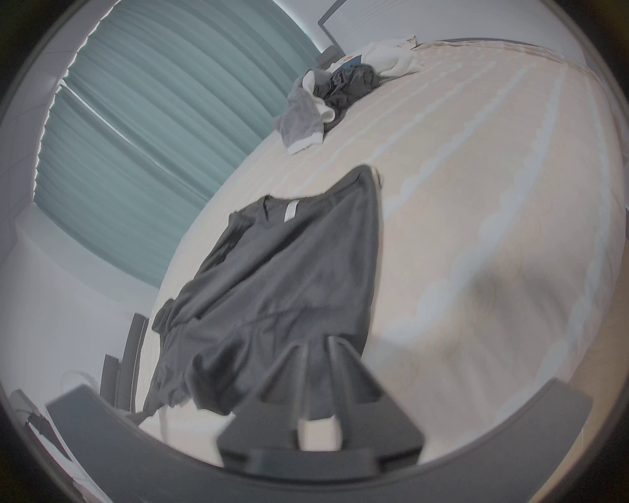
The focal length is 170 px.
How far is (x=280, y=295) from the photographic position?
15.1cm

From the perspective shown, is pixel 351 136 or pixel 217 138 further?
pixel 217 138

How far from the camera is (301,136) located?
0.330 meters

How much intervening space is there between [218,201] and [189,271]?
1.538ft

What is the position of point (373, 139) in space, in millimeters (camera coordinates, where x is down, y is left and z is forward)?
(-156, -83, 202)

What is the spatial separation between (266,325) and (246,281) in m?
0.076

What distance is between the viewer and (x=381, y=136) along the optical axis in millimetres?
195

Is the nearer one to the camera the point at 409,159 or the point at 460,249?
the point at 460,249

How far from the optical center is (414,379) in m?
0.069

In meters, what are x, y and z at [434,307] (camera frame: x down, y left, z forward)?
(0.031, -0.068, 0.081)

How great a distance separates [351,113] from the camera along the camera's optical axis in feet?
1.016

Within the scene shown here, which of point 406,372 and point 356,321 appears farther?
point 356,321

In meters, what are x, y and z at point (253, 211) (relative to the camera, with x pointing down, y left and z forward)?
(-0.075, 0.112, 0.298)

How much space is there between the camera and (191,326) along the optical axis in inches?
9.43

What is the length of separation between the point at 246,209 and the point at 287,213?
141 mm

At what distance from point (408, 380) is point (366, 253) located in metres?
0.087

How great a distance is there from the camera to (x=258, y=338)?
13.7cm

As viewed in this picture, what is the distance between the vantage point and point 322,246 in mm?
151

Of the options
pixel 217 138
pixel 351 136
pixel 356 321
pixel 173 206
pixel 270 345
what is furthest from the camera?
pixel 173 206

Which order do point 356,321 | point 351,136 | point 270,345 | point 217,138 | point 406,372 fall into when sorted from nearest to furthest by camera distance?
point 406,372 < point 356,321 < point 270,345 < point 351,136 < point 217,138

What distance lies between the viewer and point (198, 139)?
1.124m

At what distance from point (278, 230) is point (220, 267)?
140mm

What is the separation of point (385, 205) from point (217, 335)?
24.6 cm
